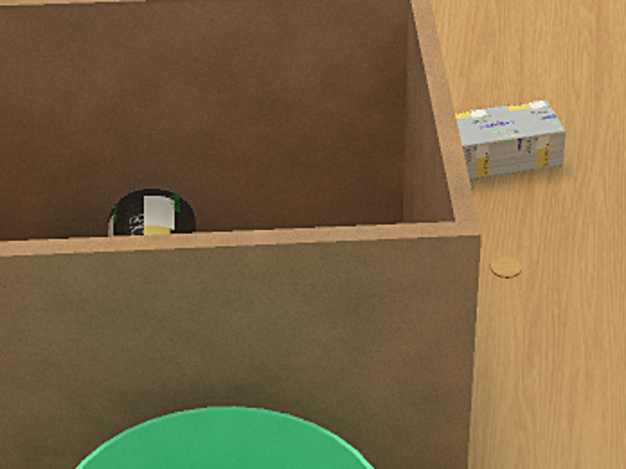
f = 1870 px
What's the depth of the spot at pixel (583, 173) in this frame, in m? Just the number.
1.54

Depth check: is the spot at pixel (491, 65) in front of the spot at pixel (144, 347) from the camera's point of view?
no

Quick sanity check: the spot at pixel (436, 88) more than 0.8 meters out from the camera?
yes

